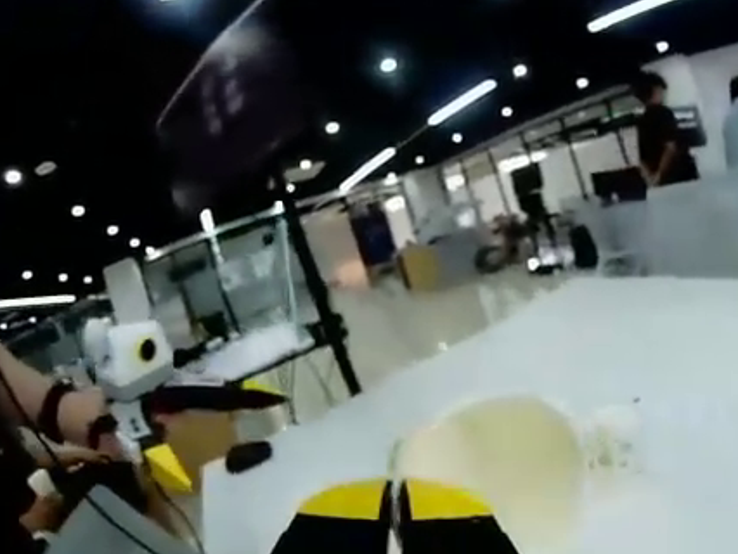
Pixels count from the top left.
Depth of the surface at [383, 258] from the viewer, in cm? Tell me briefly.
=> Looks like 597 centimetres.
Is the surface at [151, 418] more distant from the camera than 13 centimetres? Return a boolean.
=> True
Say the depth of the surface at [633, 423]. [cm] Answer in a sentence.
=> The camera is 26 centimetres from the surface at [633, 423].
